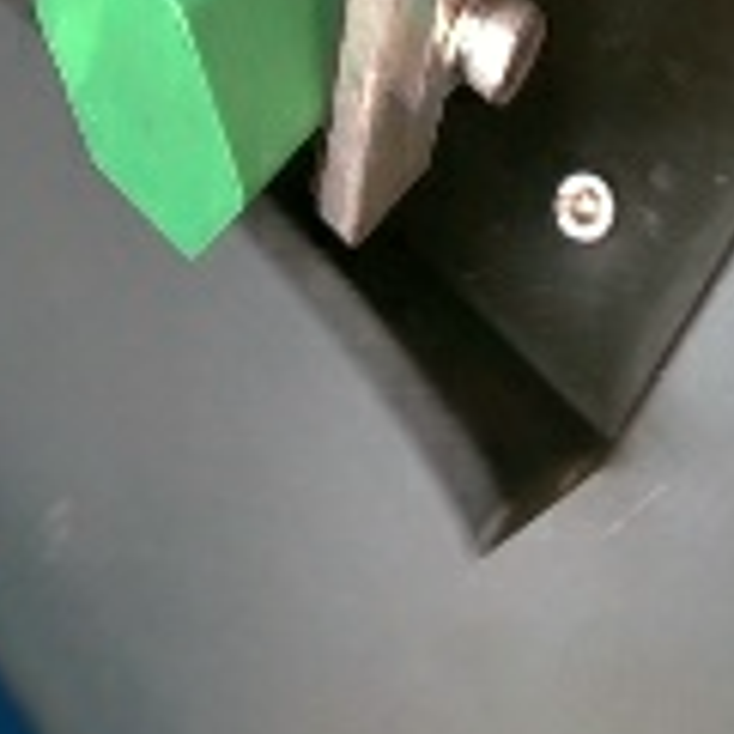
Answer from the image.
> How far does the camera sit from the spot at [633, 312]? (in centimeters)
Maybe 18.6cm.
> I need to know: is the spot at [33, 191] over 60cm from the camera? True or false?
False
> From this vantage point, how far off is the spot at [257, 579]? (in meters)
Roughly 0.228m from the viewpoint.
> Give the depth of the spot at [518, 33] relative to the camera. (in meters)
About 0.119m.
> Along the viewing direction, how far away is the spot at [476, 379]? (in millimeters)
I'd estimate 160mm.
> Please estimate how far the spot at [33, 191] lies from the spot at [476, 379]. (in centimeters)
About 15.0cm apart.
